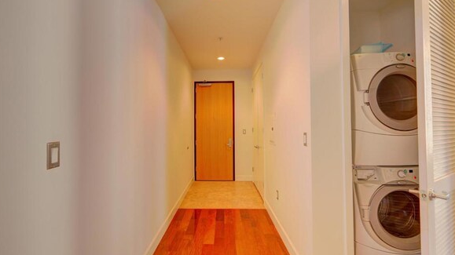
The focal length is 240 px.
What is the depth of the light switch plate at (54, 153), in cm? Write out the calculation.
Edge pixels: (53, 141), (53, 168)
True span ≈ 11.1 cm
Span in pixels = 168 − 141 = 27 px
Distance = focal length × true span ÷ span in pixels = 240 × 11.1 ÷ 27 = 98.7 cm
